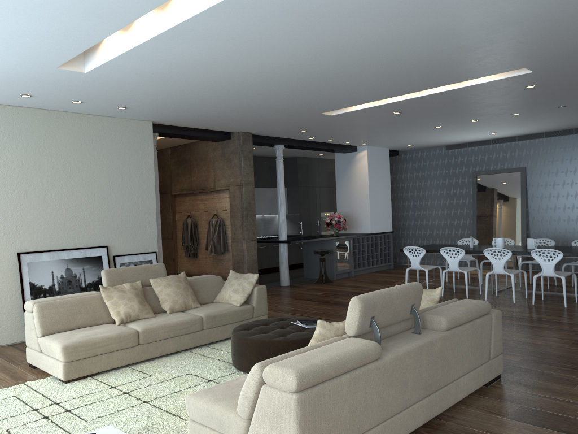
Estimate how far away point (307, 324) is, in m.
5.013
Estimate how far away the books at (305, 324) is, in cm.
502.8
